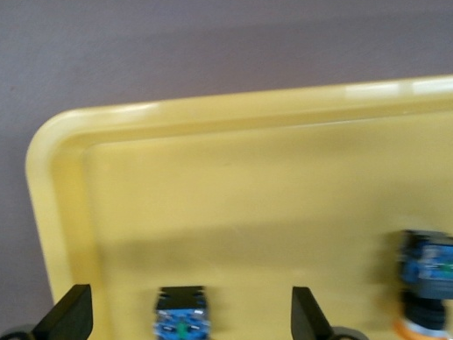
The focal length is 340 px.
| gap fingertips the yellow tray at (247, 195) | 3.7 in |
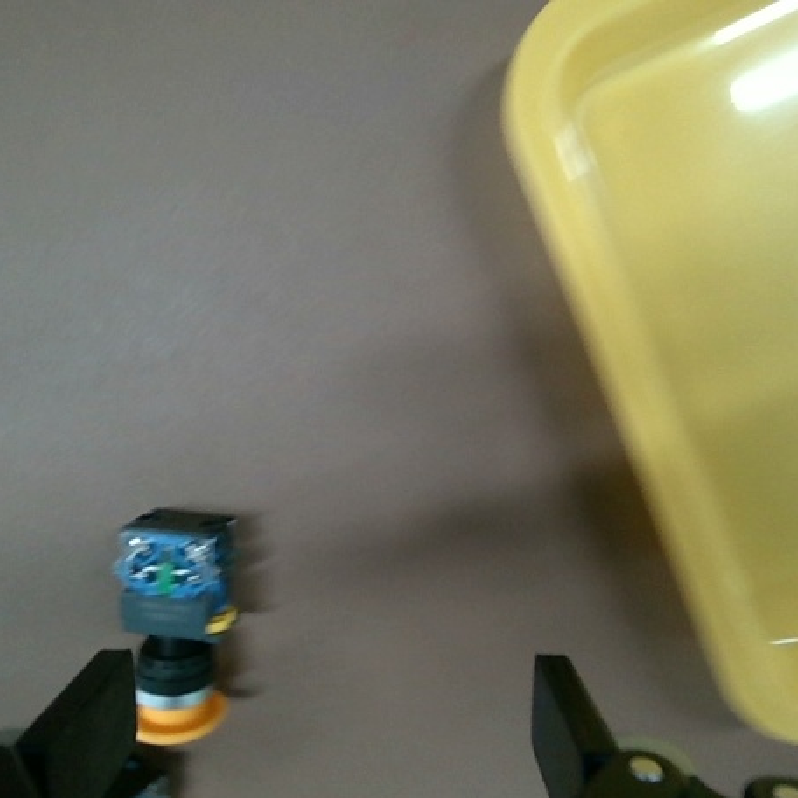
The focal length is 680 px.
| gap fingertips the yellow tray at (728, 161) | 8.2 in |
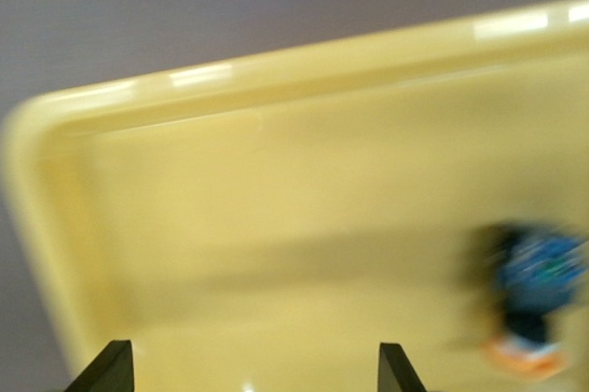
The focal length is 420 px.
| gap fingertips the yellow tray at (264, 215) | 3.4 in |
